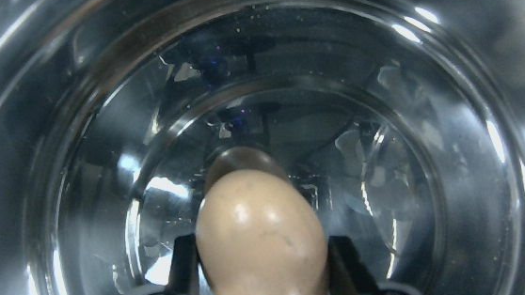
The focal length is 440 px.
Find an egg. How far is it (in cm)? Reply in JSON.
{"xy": [262, 247], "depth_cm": 13.5}
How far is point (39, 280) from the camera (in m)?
0.152
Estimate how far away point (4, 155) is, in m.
0.123
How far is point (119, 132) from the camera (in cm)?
16.6
